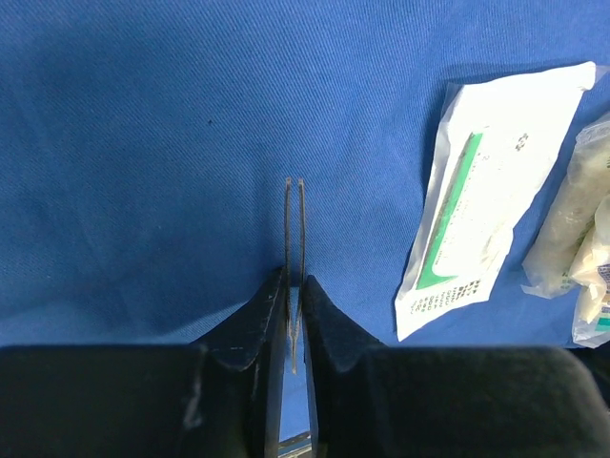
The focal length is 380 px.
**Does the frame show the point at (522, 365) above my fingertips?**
No

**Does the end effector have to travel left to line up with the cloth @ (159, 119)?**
Yes

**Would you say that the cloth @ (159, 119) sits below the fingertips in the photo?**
No

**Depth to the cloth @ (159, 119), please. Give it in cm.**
8.9 centimetres

